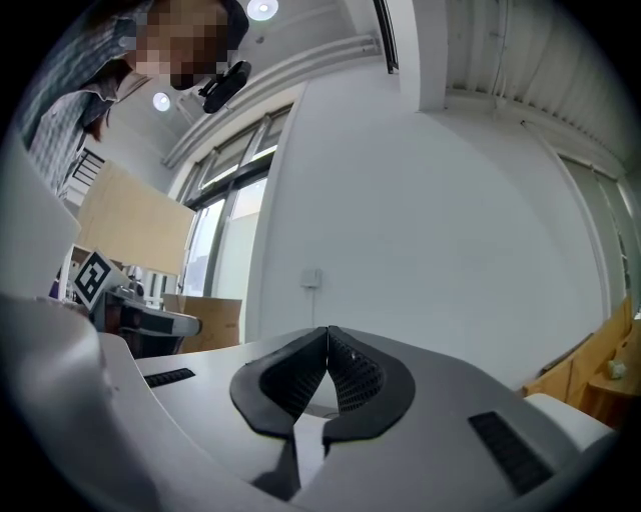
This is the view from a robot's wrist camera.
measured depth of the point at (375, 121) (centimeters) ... 84.0
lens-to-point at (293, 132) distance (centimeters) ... 110.7
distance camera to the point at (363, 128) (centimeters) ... 85.0
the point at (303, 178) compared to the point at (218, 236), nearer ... point at (303, 178)
